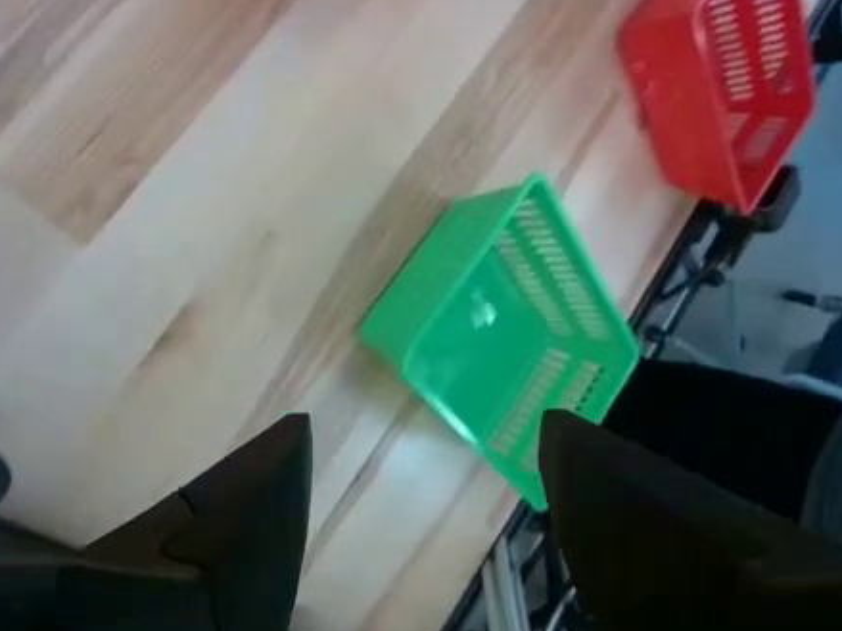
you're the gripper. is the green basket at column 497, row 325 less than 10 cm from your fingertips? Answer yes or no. No
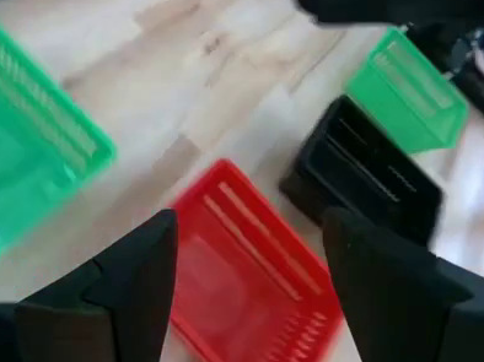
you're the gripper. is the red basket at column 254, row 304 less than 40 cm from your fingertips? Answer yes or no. Yes
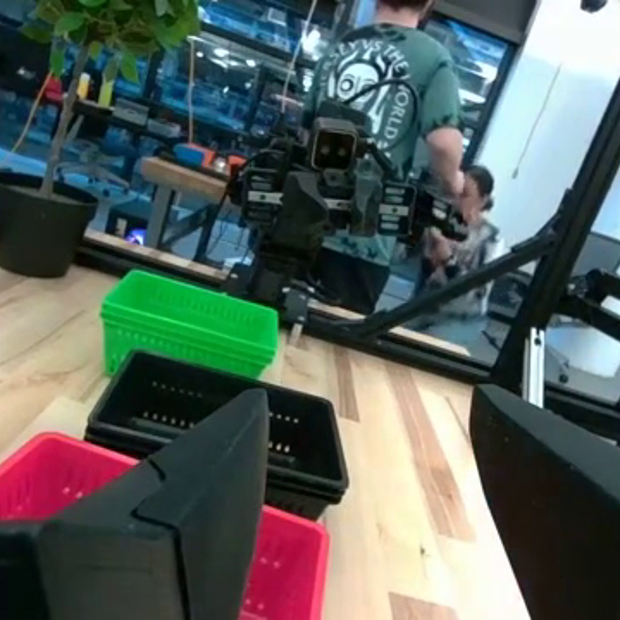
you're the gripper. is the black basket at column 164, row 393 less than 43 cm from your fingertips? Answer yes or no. Yes
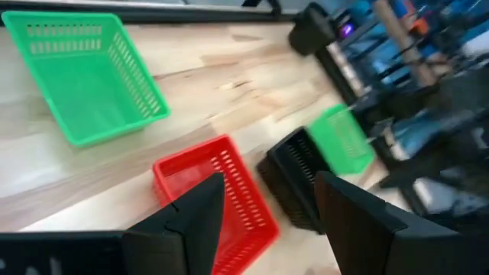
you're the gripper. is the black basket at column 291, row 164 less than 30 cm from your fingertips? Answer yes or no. No
